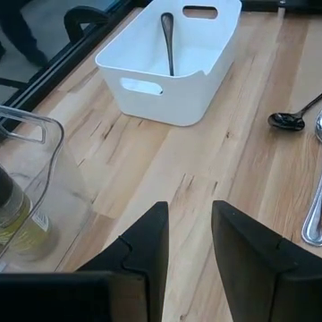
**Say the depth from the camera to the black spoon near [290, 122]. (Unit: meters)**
0.332

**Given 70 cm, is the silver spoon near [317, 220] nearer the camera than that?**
yes

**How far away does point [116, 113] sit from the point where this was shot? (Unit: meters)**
0.418

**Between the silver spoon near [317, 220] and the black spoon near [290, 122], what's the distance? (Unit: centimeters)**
12.0

